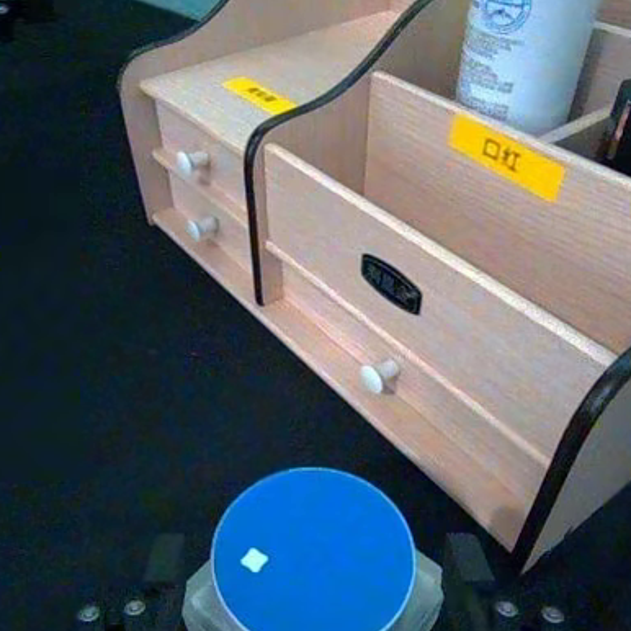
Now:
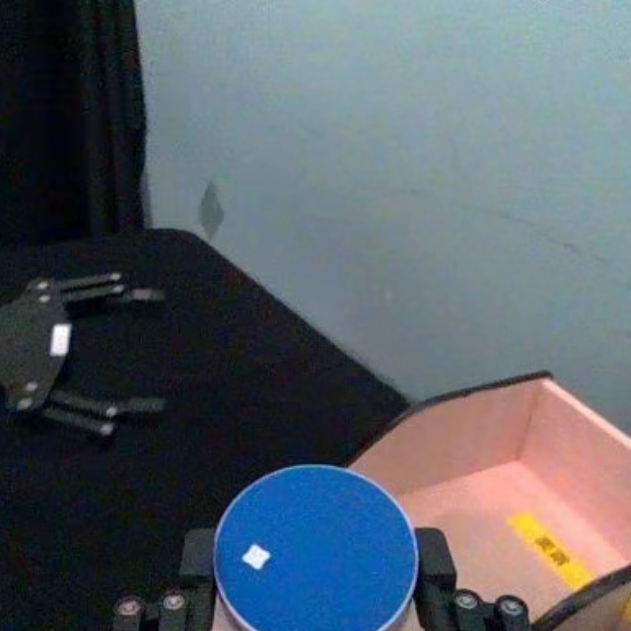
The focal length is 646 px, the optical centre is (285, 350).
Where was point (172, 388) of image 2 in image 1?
[67, 77]
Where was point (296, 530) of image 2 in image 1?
moved
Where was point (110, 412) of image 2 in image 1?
out of view
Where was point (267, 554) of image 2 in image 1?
moved
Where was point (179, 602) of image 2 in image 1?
on the gripper
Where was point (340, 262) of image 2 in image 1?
out of view
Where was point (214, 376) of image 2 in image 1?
[106, 64]
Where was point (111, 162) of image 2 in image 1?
out of view
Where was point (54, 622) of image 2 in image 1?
[3, 229]
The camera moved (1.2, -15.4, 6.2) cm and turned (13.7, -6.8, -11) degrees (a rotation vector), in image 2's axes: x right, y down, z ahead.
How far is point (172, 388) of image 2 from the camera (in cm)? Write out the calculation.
Same point in image 1: (67, 77)
Lens distortion: small
Without the rotation = (67, 77) rotated by (-13.7, 6.8, 11) degrees = (198, 224)
Disparity in y = 224 - 388 = -164 px
Pixels from centre = 224 - 350 = -126 px
Depth = (focal length * move down - pixels from centre * move ahead) / disparity = (646 * (-15.4) - (-126) * 6.2) / (-164) = (-9948.4 - (-781.2)) / (-164) = -9167.2 / (-164) = 55.9 cm
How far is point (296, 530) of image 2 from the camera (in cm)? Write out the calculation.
Same point in image 1: it moved, so can't triangulate
Estimated depth ≈ 15.2 cm
